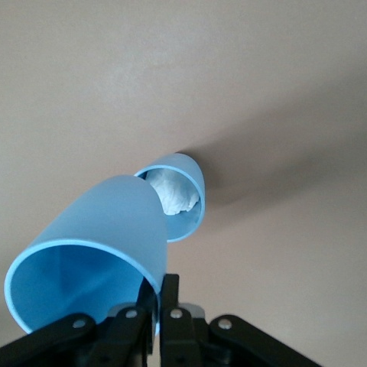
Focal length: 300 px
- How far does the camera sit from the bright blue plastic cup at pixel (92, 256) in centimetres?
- ~20.5 cm
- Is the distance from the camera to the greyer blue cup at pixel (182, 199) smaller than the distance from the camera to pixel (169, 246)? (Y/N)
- Y
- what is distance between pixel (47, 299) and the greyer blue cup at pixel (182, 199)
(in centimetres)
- ~19.7 cm
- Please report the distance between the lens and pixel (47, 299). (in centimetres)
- ~16.0 cm
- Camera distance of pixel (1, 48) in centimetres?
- ~35.3 cm
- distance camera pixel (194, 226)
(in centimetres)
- ~30.5 cm
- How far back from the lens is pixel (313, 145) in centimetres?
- ~34.4 cm
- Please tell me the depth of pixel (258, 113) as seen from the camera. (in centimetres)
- ~34.0 cm
